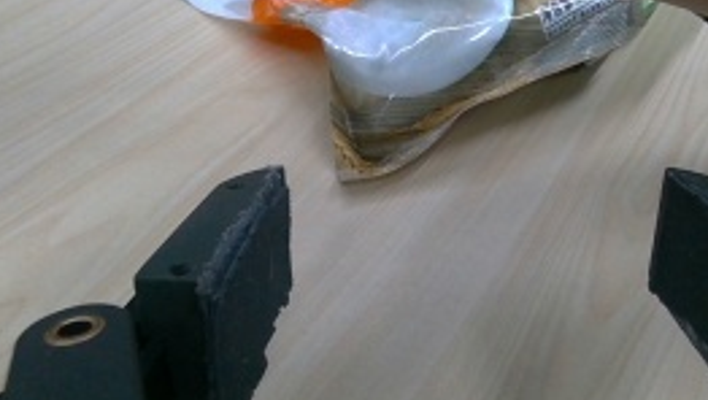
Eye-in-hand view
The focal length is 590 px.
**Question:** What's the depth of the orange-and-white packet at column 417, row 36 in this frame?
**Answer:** The orange-and-white packet at column 417, row 36 sits about 9.4 inches away.

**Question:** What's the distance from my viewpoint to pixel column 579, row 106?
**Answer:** Close to 10.0 inches.

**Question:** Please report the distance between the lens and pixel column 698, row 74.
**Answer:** Estimated at 10.3 inches.

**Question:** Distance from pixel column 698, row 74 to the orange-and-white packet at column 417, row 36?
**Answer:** My estimate is 5.6 inches.

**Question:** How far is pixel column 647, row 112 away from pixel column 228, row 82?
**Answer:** Around 7.6 inches, point to point.

